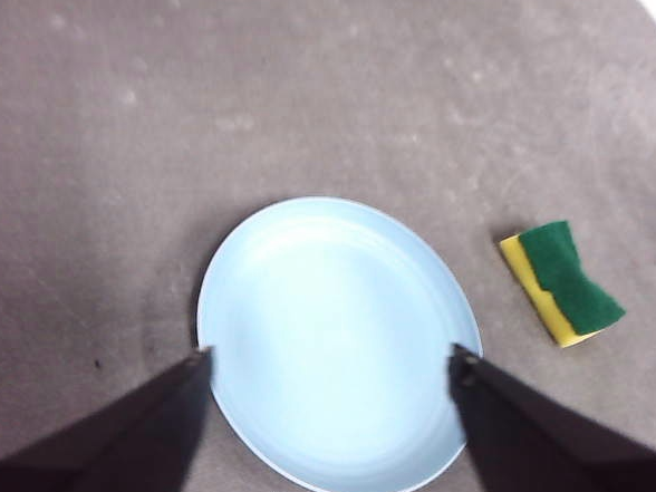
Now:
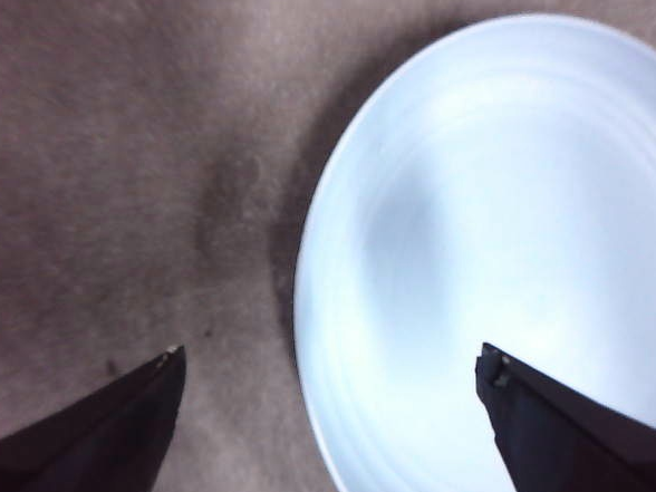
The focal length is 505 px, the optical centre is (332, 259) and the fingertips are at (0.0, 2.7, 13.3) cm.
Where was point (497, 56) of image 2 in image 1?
[303, 215]
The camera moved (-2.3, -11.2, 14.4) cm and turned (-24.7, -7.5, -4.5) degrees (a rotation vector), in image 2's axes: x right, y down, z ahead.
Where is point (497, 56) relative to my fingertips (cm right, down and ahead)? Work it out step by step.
Match in image 1: (303, 215)
Lens distortion: small
Corrected for the turn = (303, 215) rotated by (24.7, 7.5, 4.5) degrees = (385, -29)
Parallax in x = 385 − 497 = -112 px
Pixels from centre = 385 − 332 = 53 px
Depth = (focal length × move right − pixels from centre × move ahead) ÷ parallax = (505 × (-2.3) − 53 × 14.4) ÷ (-112) = (-1161.5 − 763.2) ÷ (-112) = -1924.7 ÷ (-112) = 17.2 cm
Right of the camera = (x − centre x) × depth ÷ focal length = (497 − 332) × 17.2 ÷ 505 = 5.6 cm
Down from the camera = (y − centre y) × depth ÷ focal length = (56 − 259) × 17.2 ÷ 505 = -6.9 cm
Offset = (right, down, depth) − fingertips = (5.6, -6.9, 17.2) − (0.0, 2.7, 13.3) = (5.6, -9.6, 3.9) cm
Between the fingers? no
